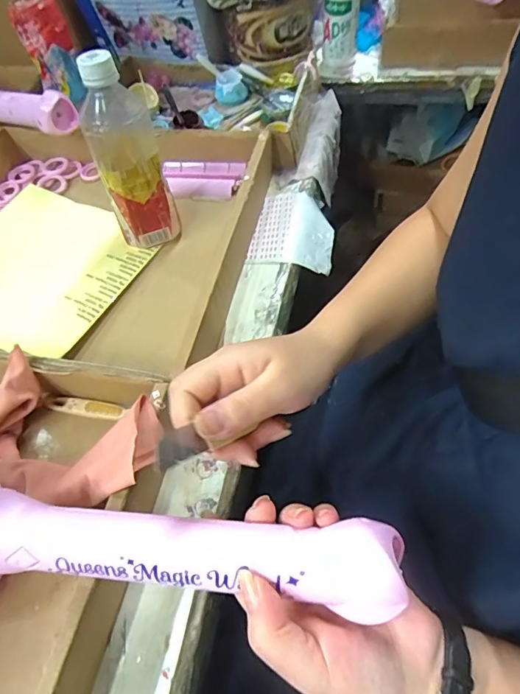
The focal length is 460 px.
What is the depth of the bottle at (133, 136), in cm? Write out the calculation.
Endpoints: (86, 51), (164, 243)
Physical size ≈ 20.7 cm
Size in pixels = √((164 − 86)² + (243 − 51)²) = 207 px
Depth = focal length × physical size / size in pixels = 460 × 20.7 / 207 = 46.0 cm
